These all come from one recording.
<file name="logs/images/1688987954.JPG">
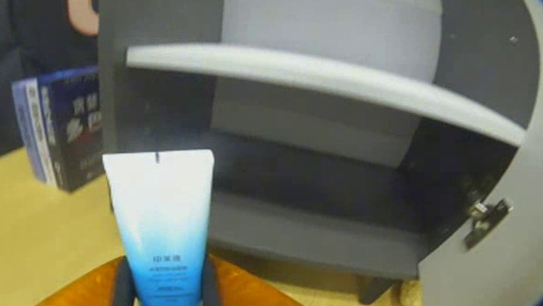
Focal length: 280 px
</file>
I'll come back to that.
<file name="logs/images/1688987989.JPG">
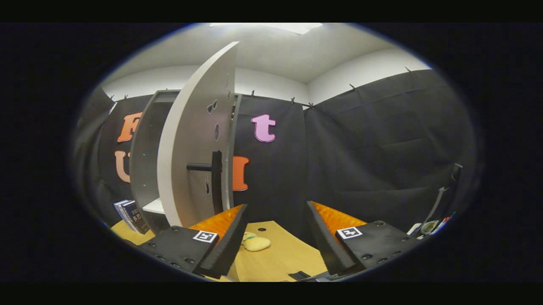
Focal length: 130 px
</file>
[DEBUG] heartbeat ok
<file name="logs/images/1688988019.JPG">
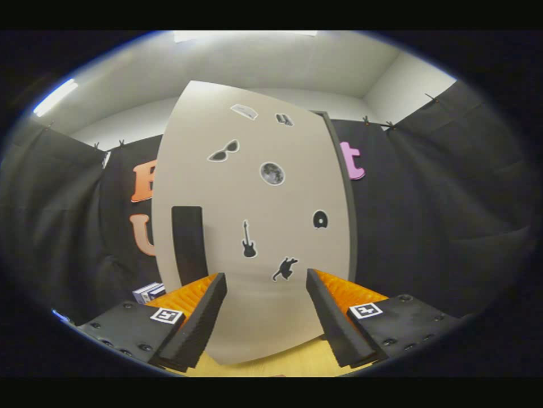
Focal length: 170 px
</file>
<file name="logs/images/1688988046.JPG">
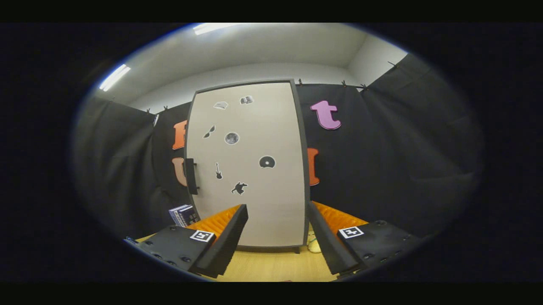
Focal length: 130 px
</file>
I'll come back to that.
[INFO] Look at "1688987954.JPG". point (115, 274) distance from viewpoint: 11 cm
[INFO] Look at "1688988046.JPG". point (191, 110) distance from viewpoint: 42 cm
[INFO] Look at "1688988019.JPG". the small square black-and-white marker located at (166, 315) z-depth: 7 cm
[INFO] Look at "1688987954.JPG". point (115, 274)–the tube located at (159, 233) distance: 3 cm
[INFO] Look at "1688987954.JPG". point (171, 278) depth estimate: 12 cm
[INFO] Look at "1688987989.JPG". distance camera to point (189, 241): 6 cm
